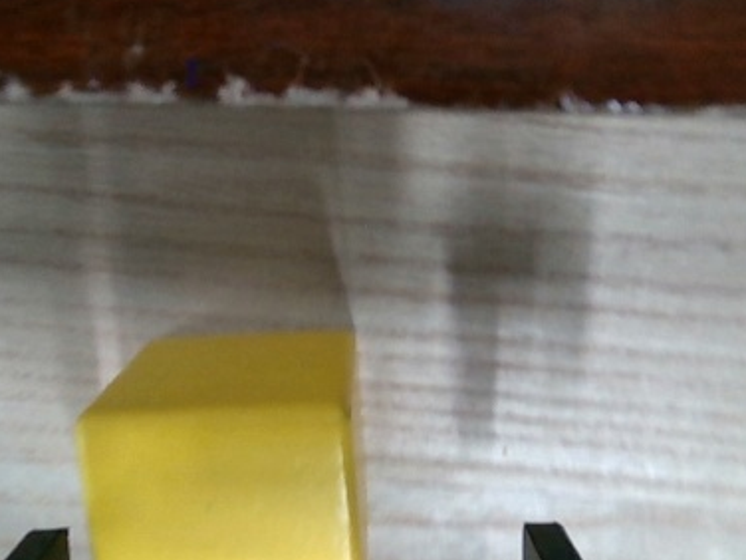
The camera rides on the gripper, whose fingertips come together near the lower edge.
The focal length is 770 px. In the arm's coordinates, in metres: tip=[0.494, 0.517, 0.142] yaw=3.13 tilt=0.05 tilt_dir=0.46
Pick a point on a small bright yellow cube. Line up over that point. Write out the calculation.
Small bright yellow cube: pixel (231, 489)
Going straight down, the gripper lands at: (297, 539)
Offset right in the image ≈ -0.007 m
Offset up in the image ≈ 0.026 m
Image right, in the arm's axes = (cos(yaw), sin(yaw)) = (cos(3.13), sin(3.13)) = (-1.000, 0.012)
Image up, in the arm's axes = (-sin(yaw), cos(yaw)) = (-0.012, -1.000)
Move = offset right × image right + offset up × image up = -0.007 × (-1.000, 0.012) + 0.026 × (-0.012, -1.000) = (0.007, -0.026) m
Target = tip + move = (0.494, 0.517) + (0.007, -0.026) = (0.501, 0.491) m
Length of the move = √(0.007² + (-0.026)²) = 0.027 m
Already lined up (within 0.02 m)? 0.027 ≥ 0.02, so no
